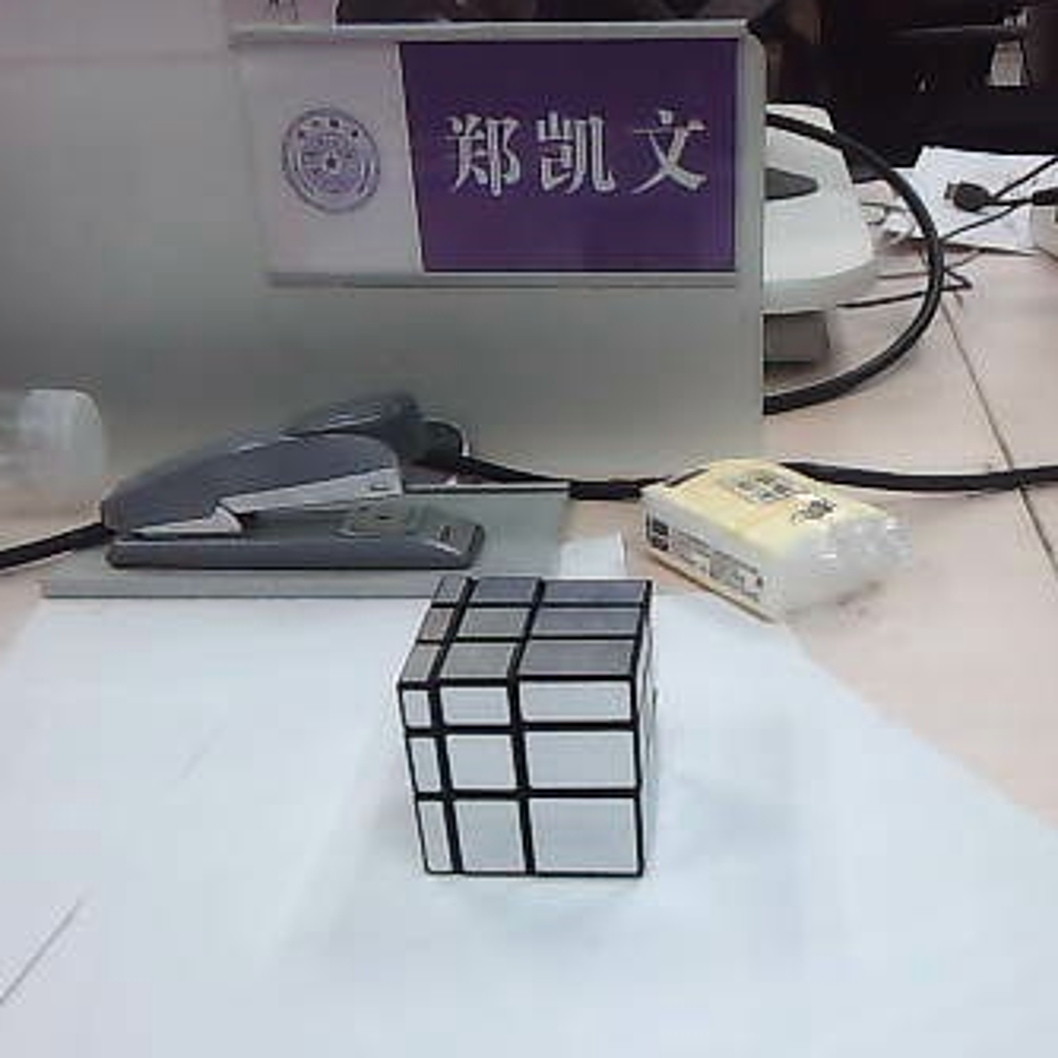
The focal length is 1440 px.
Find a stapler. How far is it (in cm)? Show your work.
Position in the image: (261, 498)
Endpoints: (102, 500), (410, 500)
Apparent size = 410 - 102 = 308 px
Physical size ≈ 10.9 cm
Depth = focal length × physical size / apparent size = 1440 × 10.9 / 308 = 51.0 cm
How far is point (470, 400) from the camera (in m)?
0.576
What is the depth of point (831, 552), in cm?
47.4
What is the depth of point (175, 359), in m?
0.579
